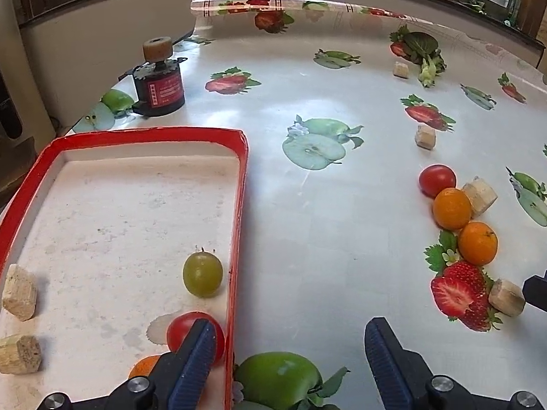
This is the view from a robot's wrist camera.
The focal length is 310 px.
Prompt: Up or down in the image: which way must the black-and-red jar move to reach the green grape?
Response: Down.

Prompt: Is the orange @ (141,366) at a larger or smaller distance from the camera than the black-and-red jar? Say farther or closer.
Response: Closer.

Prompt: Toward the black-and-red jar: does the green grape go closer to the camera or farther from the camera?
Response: Farther.

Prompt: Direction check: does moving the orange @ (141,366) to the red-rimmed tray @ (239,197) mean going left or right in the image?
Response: Right.

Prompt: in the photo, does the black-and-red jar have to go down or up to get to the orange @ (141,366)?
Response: Down.

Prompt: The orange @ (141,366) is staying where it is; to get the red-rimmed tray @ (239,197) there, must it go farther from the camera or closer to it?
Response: Closer.

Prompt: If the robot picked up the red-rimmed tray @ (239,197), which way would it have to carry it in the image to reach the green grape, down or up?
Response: Down.

